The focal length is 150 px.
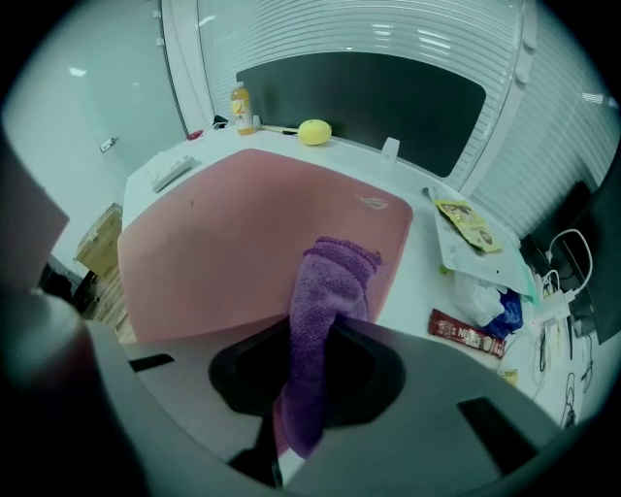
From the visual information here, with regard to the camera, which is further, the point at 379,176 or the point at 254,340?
the point at 379,176

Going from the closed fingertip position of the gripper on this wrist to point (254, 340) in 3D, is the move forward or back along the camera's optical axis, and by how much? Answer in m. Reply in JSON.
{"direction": "back", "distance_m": 0.043}

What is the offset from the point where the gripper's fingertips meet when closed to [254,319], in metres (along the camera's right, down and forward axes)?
(-0.045, 0.014, 0.015)

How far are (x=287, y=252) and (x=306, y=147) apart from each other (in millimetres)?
336

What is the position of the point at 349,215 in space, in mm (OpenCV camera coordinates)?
(54, -44, 200)

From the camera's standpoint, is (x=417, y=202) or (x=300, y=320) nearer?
(x=300, y=320)

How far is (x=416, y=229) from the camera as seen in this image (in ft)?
0.621

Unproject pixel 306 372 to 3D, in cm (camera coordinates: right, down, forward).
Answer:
(-0.3, 8.4, 8.0)

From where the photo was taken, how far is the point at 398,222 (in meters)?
0.195

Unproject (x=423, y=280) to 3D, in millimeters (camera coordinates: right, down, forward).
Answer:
(131, 39, 145)

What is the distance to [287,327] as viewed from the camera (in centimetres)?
8.5

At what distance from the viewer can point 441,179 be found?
0.906 feet

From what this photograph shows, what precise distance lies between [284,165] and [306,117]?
0.257 m

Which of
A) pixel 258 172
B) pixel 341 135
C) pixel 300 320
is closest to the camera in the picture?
pixel 300 320

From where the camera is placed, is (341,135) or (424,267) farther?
(341,135)

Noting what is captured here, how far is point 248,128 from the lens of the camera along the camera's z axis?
1.441ft

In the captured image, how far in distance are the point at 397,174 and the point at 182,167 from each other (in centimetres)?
52.9

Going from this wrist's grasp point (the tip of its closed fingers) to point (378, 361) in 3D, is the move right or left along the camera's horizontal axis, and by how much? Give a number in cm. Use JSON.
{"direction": "right", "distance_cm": 3.5}

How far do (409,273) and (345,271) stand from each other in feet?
0.355

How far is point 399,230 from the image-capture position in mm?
186

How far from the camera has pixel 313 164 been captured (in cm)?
28.6

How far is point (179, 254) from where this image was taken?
0.157 m

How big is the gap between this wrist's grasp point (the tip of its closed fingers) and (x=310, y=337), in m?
0.027

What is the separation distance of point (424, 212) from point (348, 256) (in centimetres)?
21.4

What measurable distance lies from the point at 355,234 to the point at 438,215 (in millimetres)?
114

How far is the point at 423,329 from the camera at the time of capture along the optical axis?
0.376 ft

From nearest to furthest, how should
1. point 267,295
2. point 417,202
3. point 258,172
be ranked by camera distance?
point 267,295, point 417,202, point 258,172
